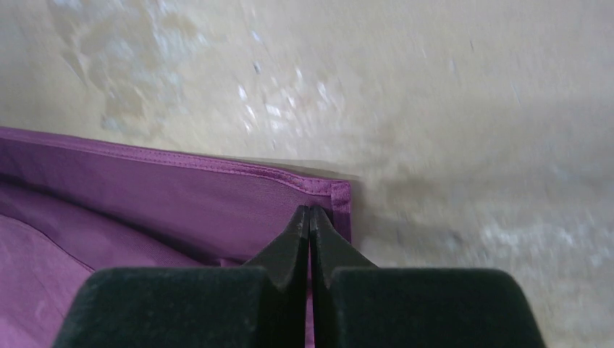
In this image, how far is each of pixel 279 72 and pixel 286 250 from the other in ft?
0.278

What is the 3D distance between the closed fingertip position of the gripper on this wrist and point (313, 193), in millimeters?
9

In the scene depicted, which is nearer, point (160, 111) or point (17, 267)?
point (160, 111)

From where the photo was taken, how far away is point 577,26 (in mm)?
101

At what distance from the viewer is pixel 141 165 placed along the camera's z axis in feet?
0.653

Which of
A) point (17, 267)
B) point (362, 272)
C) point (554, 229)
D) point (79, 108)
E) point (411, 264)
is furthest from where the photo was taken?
point (17, 267)

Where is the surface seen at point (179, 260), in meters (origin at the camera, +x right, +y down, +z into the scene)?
(-0.085, 0.052, 0.201)

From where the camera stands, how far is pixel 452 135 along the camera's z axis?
0.124 meters

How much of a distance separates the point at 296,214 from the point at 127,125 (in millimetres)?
121

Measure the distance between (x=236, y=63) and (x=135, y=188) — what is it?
119mm

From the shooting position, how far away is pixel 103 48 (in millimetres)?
170

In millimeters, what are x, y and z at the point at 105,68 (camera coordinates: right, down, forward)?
(-116, -62, 174)

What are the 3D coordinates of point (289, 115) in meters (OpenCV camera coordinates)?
(-0.011, -0.029, 0.144)

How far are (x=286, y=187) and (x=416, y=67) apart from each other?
82mm

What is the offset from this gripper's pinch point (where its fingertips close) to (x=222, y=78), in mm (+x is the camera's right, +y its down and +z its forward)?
(-42, -63, 1)

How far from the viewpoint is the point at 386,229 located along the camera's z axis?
14.5 cm

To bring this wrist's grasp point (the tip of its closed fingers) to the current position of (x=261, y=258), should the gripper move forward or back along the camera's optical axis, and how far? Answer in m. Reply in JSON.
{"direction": "back", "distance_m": 0.065}

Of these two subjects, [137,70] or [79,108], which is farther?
[79,108]

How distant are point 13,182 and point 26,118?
0.076 m

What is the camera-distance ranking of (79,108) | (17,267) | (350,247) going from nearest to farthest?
(350,247), (79,108), (17,267)

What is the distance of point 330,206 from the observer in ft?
0.490

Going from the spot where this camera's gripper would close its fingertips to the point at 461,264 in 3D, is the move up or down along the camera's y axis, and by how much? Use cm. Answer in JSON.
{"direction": "down", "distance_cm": 2.2}

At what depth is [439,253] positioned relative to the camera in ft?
0.457

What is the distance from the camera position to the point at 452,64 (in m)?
0.117

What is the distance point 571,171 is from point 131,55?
207 mm

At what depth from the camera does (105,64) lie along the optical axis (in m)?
0.173

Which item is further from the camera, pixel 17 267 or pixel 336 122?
pixel 17 267
